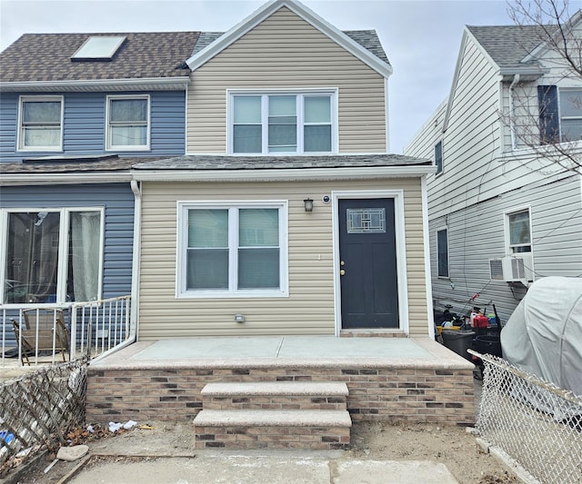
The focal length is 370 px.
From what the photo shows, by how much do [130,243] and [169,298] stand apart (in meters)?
1.23

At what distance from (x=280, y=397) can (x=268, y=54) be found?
6249mm

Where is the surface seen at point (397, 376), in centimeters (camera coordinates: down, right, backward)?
(146, 116, -402)

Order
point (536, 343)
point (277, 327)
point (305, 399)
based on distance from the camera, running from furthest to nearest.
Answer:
point (277, 327) > point (536, 343) > point (305, 399)

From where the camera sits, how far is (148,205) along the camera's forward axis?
19.2 ft

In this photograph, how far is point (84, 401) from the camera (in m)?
4.05

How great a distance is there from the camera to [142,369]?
13.4 feet

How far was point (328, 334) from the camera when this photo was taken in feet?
18.6

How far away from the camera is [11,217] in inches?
246

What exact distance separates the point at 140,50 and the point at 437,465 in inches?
357

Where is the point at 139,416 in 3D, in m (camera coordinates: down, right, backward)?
(1.91, -1.66, -4.06)

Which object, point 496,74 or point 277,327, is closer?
point 277,327

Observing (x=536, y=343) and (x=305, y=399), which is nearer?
(x=305, y=399)

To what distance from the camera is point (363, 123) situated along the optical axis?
695cm

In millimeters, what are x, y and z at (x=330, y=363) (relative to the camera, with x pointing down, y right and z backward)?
(1349, 438, -4102)

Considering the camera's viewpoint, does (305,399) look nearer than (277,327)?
Yes

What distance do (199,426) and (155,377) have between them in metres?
0.90

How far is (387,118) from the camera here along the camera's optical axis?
22.7 feet

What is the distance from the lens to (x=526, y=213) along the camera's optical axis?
22.5ft

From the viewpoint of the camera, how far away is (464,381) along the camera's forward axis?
3959 mm

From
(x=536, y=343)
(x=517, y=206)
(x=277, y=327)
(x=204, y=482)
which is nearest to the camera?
(x=204, y=482)

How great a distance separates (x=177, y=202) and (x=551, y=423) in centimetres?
564

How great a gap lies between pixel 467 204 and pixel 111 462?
8.52m
